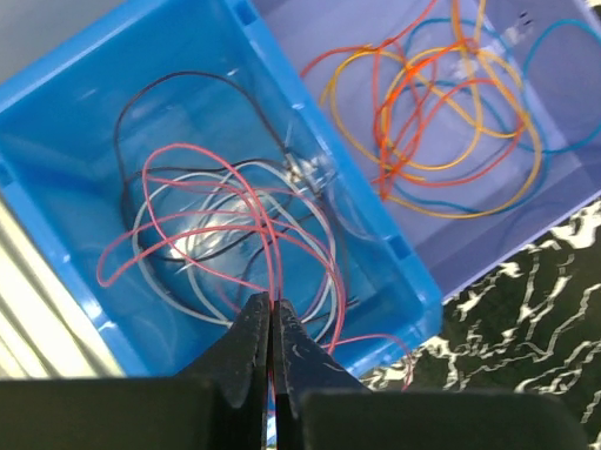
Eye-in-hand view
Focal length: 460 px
The depth of the surface at <482, 321> is 34 cm.
The range from the camera to the bright blue bin @ <45, 127> is 25 cm.
The distance from the camera to the lilac bin @ <314, 11> is 33 cm.
The surface at <152, 51> sits 25 cm from the camera.
Relative to the camera, the surface at <353, 207> sits at a depth of 24 cm.
In camera coordinates, the surface at <306, 13> has a depth of 33 cm.
The vector from the bright blue bin @ <45, 127> to the lilac bin @ <314, 11> has a length of 20 cm.
